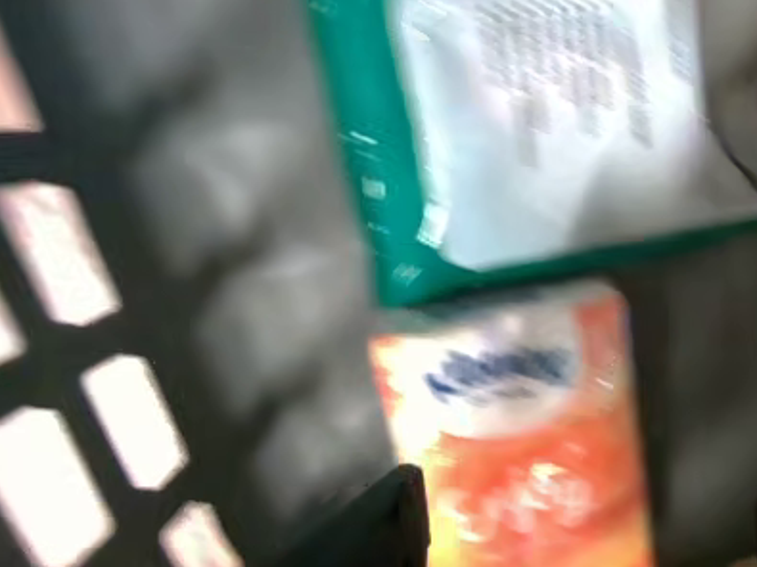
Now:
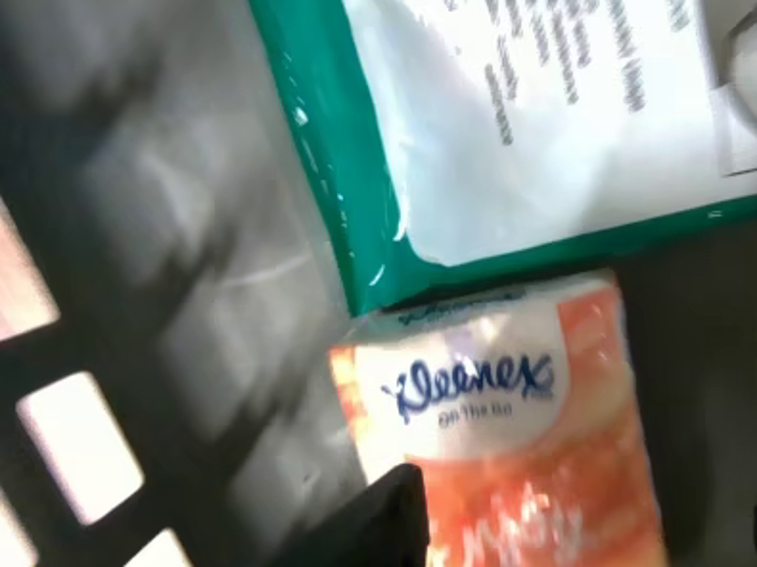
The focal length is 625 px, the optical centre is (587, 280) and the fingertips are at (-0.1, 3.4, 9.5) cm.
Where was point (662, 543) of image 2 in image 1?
[649, 510]
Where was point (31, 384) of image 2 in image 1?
[89, 361]
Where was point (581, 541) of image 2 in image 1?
[584, 507]
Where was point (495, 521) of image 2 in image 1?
[513, 491]
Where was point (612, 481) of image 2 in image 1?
[611, 457]
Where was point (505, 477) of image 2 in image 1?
[524, 452]
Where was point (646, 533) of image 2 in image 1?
[637, 502]
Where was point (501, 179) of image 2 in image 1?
[521, 195]
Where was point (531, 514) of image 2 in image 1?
[544, 484]
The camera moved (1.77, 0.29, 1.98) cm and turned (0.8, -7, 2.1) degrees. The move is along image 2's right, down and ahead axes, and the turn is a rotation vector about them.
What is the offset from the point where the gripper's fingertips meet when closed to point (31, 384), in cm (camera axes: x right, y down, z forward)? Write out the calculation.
Match in image 1: (89, 361)
Lens distortion: small
Without the rotation = (89, 361) rotated by (-0.8, 7, -2.1) degrees = (206, 378)
Disparity in x = 206 - 31 = 175 px
Pixels from centre = 206 - 587 = -381 px
Depth = (focal length * move right - pixels from centre * move ahead) / disparity = (625 * 1.77 - (-381) * 1.98) / 175 = (1106.25 - (-754.38)) / 175 = 1860.63 / 175 = 10.6 cm
Right of the camera: about -9.6 cm
Down from the camera: about 1.8 cm
From the fingertips = (right, down, depth) - fingertips = (-9.6, 1.8, 10.6) - (-0.1, 3.4, 9.5) = (-9.5, -1.6, 1.1) cm
Between the fingers? no
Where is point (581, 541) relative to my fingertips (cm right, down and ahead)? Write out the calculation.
Match in image 1: (584, 507)
Lens distortion: small
Without the rotation = (584, 507) rotated by (-0.8, 7, -2.1) degrees = (669, 517)
Disparity in x = 669 - 581 = 88 px
Pixels from centre = 669 - 587 = 82 px
Depth = (focal length * move right - pixels from centre * move ahead) / disparity = (625 * 1.77 - 82 * 1.98) / 88 = (1106.25 - 162.36) / 88 = 943.89 / 88 = 10.7 cm
Right of the camera = (x - centre x) * depth / focal length = (581 - 587) * 10.7 / 625 = -0.1 cm
Down from the camera = (y - centre y) * depth / focal length = (541 - 280) * 10.7 / 625 = 4.5 cm
From the fingertips = (right, down, depth) - fingertips = (-0.1, 4.5, 10.7) - (-0.1, 3.4, 9.5) = (0.0, 1.1, 1.2) cm
Between the fingers? maybe
